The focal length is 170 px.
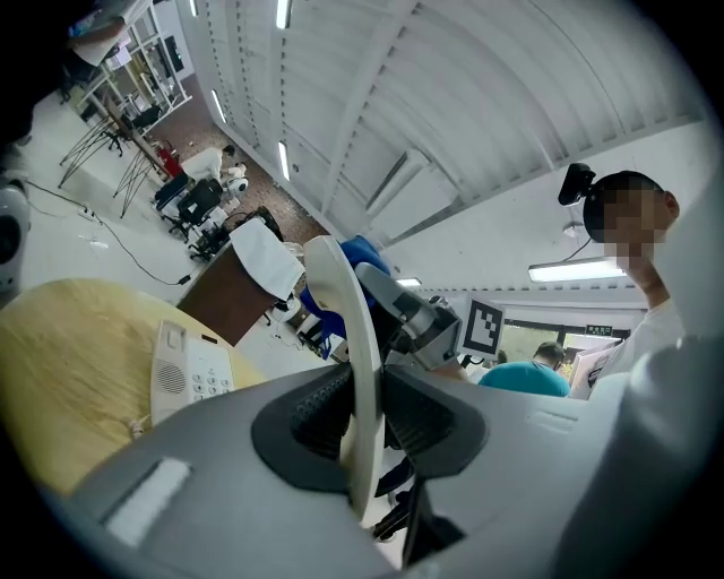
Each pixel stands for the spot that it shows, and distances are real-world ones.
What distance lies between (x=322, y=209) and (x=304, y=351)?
141.69 inches

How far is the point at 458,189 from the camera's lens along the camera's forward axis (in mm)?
1732

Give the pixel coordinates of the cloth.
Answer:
[365, 255]

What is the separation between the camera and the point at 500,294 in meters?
2.36

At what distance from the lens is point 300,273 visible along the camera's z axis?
3.135ft

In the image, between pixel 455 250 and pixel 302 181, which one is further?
pixel 302 181

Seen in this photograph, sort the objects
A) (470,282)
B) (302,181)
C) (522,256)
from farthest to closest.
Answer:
(302,181)
(470,282)
(522,256)

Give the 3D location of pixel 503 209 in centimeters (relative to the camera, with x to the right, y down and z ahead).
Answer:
(155.6, -82.4, 149.7)

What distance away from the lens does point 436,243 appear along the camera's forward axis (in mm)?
2754

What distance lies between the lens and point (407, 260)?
12.415 ft

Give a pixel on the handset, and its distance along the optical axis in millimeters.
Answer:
[364, 385], 91 millimeters

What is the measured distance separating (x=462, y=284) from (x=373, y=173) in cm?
258.6

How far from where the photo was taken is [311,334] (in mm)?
3738

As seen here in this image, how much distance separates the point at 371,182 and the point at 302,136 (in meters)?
1.80

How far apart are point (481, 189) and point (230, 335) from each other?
2.56 metres

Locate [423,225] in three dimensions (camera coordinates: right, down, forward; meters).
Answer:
(0.958, -0.936, 2.583)

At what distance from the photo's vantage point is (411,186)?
1.82 meters

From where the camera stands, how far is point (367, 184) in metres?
2.77

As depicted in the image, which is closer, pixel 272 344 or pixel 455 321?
pixel 455 321
